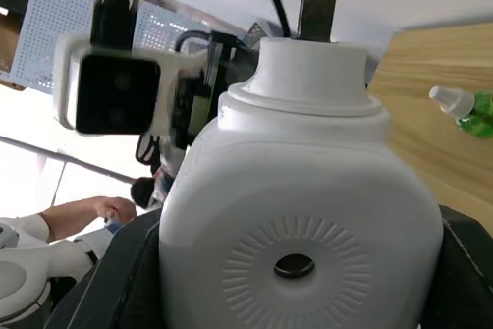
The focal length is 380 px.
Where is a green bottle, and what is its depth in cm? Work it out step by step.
Location: (480, 115)
Edge pixels: (458, 126), (475, 93)
Size in pixels = √((475 − 458)² + (126 − 93)²) = 37 px
Physical size ≈ 3.8 cm
Distance = focal length × physical size ÷ size in pixels = 380 × 3.8 ÷ 37 = 39.0 cm
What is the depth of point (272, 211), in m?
0.070
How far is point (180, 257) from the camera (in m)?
0.074
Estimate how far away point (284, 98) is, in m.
0.076
